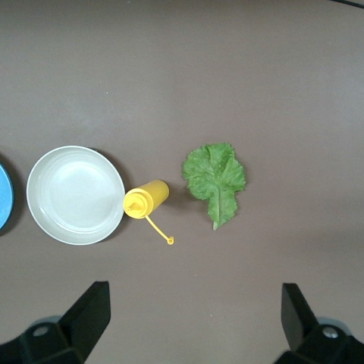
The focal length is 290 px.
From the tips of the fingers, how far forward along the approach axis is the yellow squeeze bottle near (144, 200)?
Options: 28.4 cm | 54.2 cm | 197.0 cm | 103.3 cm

28.4 cm

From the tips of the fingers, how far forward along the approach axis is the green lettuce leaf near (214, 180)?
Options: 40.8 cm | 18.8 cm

40.8 cm

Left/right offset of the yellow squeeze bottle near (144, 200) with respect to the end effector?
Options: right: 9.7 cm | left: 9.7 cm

left: 9.7 cm

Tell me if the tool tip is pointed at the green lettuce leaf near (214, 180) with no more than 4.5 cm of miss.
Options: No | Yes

Yes

